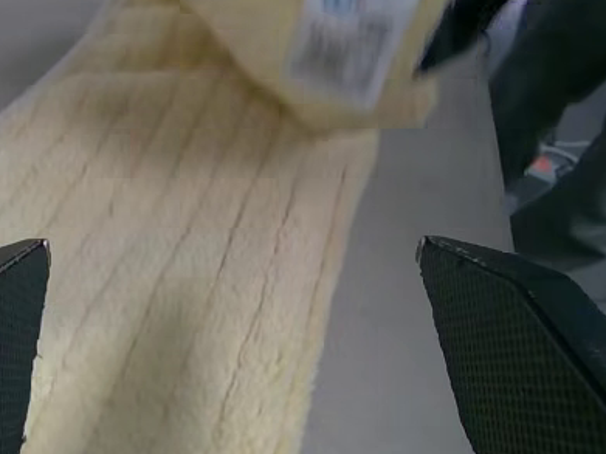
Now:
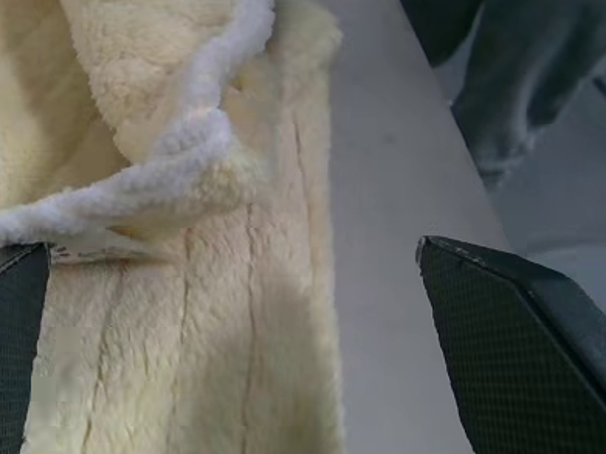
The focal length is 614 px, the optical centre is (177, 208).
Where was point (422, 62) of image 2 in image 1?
[482, 115]
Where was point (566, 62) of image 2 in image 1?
out of view
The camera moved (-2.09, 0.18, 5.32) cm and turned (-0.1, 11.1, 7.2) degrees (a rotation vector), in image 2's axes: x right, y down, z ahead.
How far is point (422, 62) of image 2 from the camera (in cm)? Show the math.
In image 1: (482, 115)
Lens distortion: small
With the camera's turn undone = (482, 115) rotated by (0.1, -11.1, -7.2) degrees = (333, 93)
Disparity in x = 333 − 422 = -89 px
Pixels from centre = 333 − 177 = 156 px
Depth = (focal length × move right − pixels from centre × move ahead) / disparity = (614 × (-2.09) − 156 × 5.32) / (-89) = (-1283.26 − 829.92) / (-89) = -2113.18 / (-89) = 23.7 cm
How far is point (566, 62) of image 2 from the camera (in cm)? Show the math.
In image 1: out of view, so can't triangulate
Depth by eye ≈ 83.7 cm
